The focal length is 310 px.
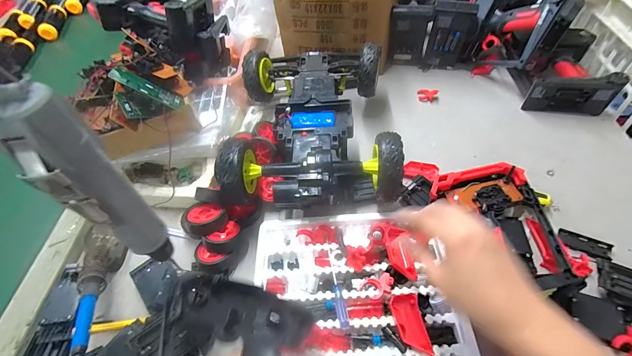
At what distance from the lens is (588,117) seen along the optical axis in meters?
0.560

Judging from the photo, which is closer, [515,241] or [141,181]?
[515,241]

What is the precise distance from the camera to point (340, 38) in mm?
646

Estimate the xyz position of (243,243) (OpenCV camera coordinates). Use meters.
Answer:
(-0.109, 0.100, 0.467)

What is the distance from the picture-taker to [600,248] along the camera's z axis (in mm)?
421

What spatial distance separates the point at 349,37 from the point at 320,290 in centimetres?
50.1

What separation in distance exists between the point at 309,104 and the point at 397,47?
0.944 feet

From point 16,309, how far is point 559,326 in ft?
2.061

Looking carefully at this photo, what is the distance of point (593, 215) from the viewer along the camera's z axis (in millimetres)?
459

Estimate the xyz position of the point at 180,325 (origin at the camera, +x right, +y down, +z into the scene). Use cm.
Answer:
(-11.8, 12.8, 26.8)

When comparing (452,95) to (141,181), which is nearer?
(141,181)

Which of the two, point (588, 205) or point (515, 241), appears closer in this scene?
point (515, 241)

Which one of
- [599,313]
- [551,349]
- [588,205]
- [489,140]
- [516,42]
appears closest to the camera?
[551,349]

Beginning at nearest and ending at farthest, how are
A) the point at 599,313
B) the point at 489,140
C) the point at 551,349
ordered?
the point at 551,349
the point at 599,313
the point at 489,140

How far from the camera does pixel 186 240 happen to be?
1.592 ft

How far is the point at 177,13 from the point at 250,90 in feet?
0.536

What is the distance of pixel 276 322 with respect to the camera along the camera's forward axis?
12.63 inches

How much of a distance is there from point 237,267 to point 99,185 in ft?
0.922

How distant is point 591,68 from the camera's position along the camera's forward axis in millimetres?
617

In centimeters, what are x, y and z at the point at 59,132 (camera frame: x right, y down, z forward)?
(-14.3, -2.5, 17.2)

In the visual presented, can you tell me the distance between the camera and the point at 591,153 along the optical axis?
51.6 cm

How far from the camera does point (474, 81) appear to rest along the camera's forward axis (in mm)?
662

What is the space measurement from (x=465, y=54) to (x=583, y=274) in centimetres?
46.9
